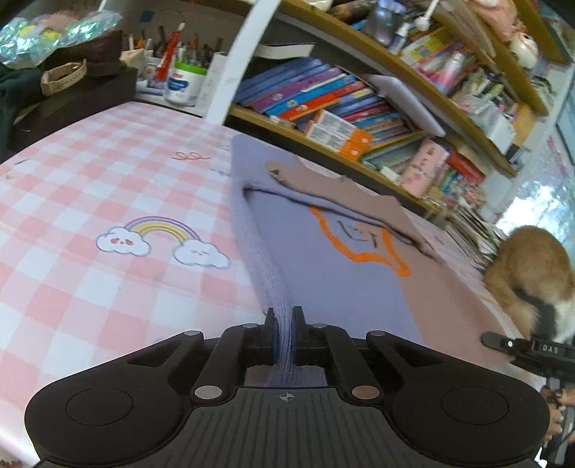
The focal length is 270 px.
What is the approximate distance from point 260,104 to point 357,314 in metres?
0.540

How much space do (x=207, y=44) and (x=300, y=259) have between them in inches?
27.36

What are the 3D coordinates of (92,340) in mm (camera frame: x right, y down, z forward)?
(-102, 48, 107)

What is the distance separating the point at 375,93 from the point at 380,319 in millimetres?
588

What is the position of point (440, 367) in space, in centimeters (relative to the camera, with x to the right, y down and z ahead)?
(4.5, 3.5, 6.5)

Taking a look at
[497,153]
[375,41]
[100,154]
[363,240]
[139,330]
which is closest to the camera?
[139,330]

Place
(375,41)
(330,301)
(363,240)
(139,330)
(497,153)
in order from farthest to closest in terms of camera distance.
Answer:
1. (497,153)
2. (375,41)
3. (363,240)
4. (330,301)
5. (139,330)

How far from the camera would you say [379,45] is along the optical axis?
1.420 ft

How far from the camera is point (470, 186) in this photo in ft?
2.371

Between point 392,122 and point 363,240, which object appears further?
point 392,122

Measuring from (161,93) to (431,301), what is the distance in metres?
0.666

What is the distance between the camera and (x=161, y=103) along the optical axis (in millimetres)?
505

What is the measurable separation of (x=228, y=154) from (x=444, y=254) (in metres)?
0.485

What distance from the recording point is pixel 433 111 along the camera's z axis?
634 millimetres

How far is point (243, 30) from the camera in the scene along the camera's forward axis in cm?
38.7

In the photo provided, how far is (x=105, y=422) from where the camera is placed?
40mm

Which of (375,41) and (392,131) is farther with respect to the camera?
(392,131)

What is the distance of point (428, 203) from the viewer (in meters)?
0.700

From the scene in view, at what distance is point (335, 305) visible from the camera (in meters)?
0.205

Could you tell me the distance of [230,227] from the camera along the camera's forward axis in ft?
0.795

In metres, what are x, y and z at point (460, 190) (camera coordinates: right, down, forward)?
(0.558, -0.188, 0.724)

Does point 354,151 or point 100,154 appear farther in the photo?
point 354,151

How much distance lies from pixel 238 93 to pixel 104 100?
1.009 feet
